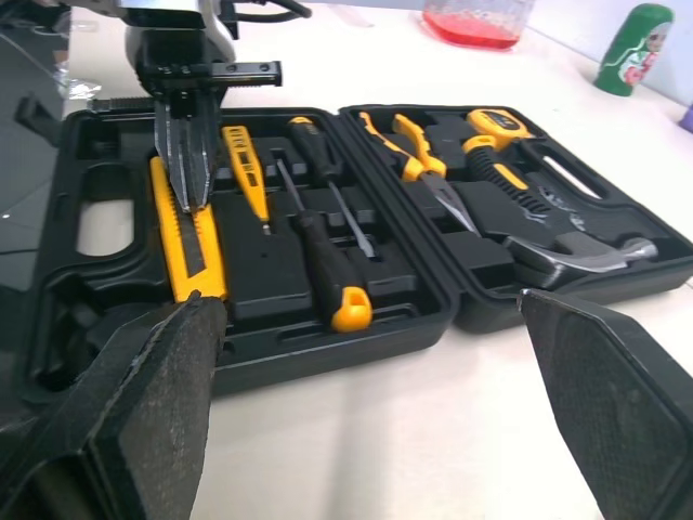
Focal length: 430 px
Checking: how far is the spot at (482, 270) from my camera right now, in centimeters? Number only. 24
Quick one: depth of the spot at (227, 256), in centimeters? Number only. 22
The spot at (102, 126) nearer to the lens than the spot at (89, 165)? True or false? false
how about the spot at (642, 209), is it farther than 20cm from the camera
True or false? true
